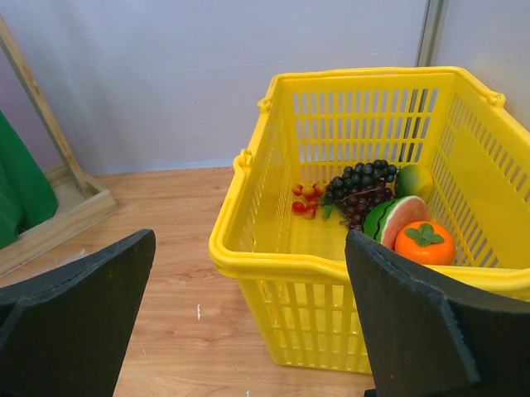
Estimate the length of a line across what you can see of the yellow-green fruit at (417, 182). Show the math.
Real span ≈ 6.3 cm
Opposite edges: (396, 178), (432, 185)
Apparent span = √((432 - 396)² + (185 - 178)²) = 37 px
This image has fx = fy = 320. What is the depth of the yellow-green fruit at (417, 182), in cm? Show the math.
Depth = focal length · real span / apparent span = 320 · 6.3 / 37 = 54.5 cm
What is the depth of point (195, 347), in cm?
44.0
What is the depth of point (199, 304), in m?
0.49
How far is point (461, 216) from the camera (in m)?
0.47
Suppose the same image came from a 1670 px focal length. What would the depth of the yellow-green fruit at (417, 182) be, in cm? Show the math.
Depth = focal length · real span / apparent span = 1670 · 6.3 / 37 = 284.4 cm
